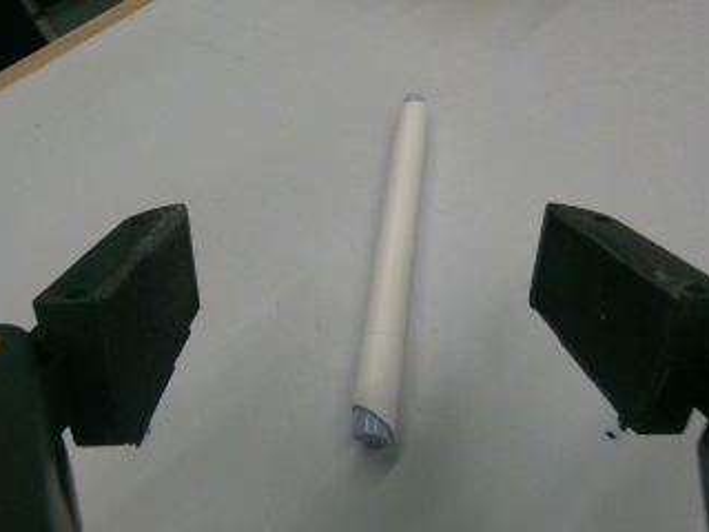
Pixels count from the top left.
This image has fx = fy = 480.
Looking through the camera, the white tube at pixel column 384, row 326 is about 149 millimeters away.
The white tube at pixel column 384, row 326 is approximately 13 millimeters in width.
